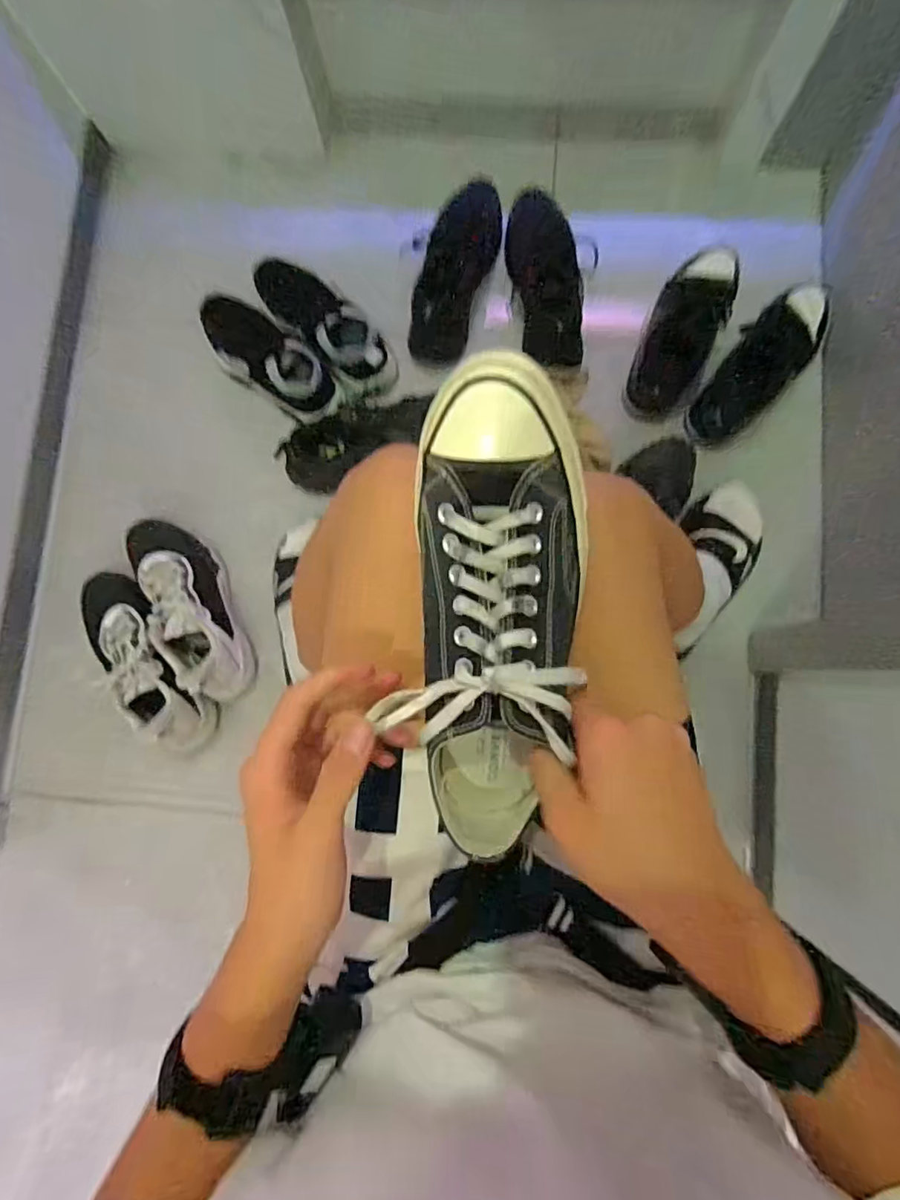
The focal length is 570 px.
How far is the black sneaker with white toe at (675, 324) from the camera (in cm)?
89.1
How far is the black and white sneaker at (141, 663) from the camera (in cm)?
85.4
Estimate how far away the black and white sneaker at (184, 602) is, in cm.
85.2
